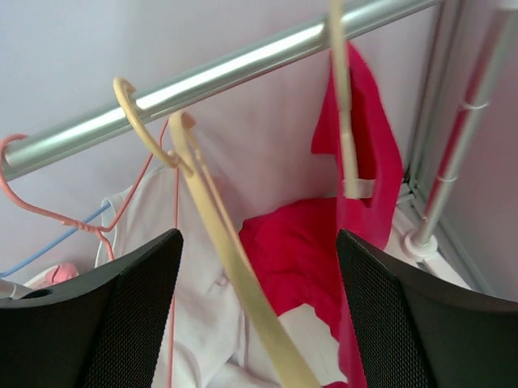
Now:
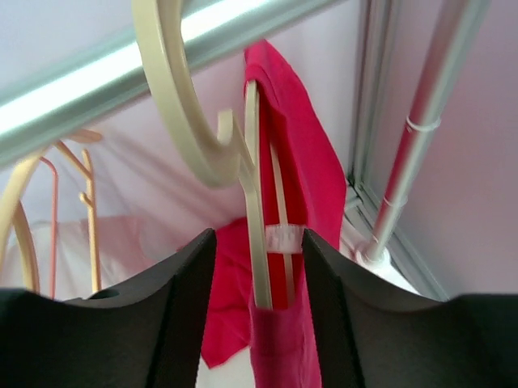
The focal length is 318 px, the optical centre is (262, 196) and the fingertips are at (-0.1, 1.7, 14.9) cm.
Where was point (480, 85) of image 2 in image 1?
out of view
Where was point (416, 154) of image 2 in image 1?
[467, 132]
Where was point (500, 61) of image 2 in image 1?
out of view
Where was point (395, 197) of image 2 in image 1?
[447, 173]
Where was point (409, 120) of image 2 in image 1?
[464, 102]
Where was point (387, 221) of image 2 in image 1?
[438, 198]
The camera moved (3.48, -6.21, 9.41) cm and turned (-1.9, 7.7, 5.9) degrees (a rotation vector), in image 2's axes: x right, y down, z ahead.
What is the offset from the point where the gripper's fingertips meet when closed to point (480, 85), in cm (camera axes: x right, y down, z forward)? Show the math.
In image 1: out of view, so can't triangulate
Depth by eye ≈ 28.4 cm
Right of the camera ≈ 19.8 cm
Down from the camera ≈ -10.1 cm
From the fingertips = (right, down, depth) - fingertips = (19.8, -10.1, 28.4) - (-0.1, 1.7, 14.9) = (19.9, -11.8, 13.5) cm
If I closed now, would that point be between the fingertips? no
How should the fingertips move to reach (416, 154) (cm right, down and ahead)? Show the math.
In image 1: (467, 132)
Lens distortion: small
With the camera's turn undone = (467, 132) rotated by (1.9, -7.7, -5.9) degrees = (405, 109)
Shift in y = 109 - 154 = -45 px
Pixels from centre = 109 - 196 = -87 px
Depth = (focal length * move down - pixels from centre * move ahead) / shift = (318 * (-6.21) - (-87) * 9.41) / (-45) = (-1974.78 - (-818.67)) / (-45) = -1156.11 / (-45) = 25.7 cm
Right of the camera = (x - centre x) * depth / focal length = (416 - 262) * 25.7 / 318 = 12.4 cm
Down from the camera = (y - centre y) * depth / focal length = (154 - 196) * 25.7 / 318 = -3.4 cm
From the fingertips = (right, down, depth) - fingertips = (12.4, -3.4, 25.7) - (-0.1, 1.7, 14.9) = (12.5, -5.1, 10.8) cm
If I closed now, would that point be between the fingertips? no
